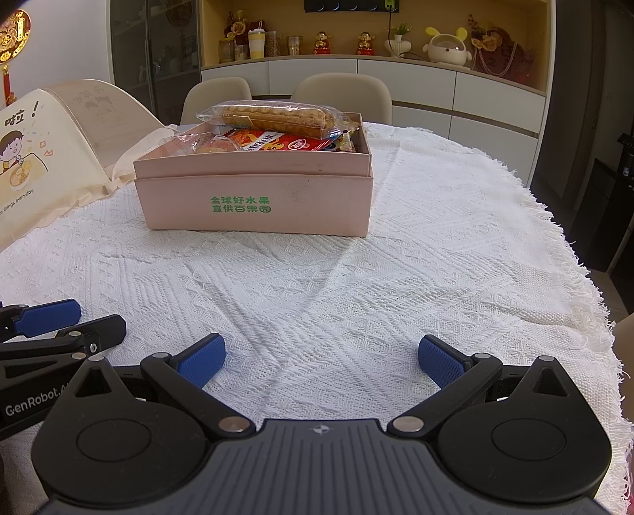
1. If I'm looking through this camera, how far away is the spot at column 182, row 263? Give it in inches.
8 inches
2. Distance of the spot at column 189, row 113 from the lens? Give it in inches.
48 inches
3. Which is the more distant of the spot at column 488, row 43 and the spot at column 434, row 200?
the spot at column 488, row 43
